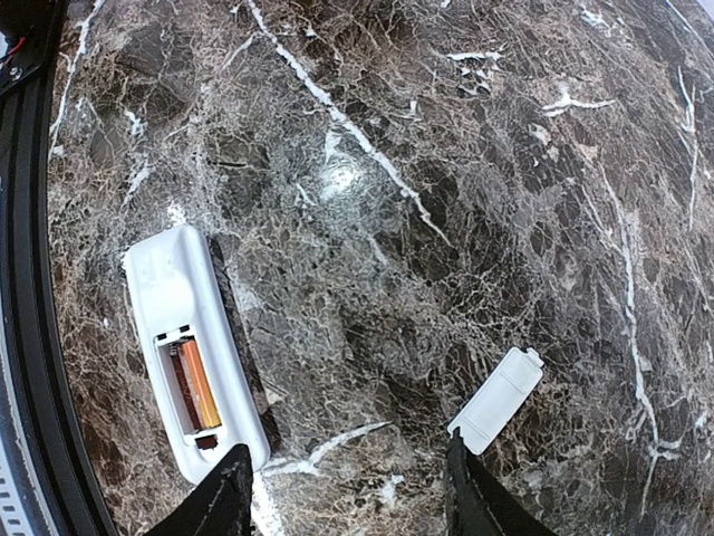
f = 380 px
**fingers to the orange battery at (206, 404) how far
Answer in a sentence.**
The distance from the fingertips to the orange battery at (206, 404) is 99 mm.

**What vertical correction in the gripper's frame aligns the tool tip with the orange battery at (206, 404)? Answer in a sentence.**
The up/down offset of the orange battery at (206, 404) from the tool axis, in the tool frame, is 42 mm down.

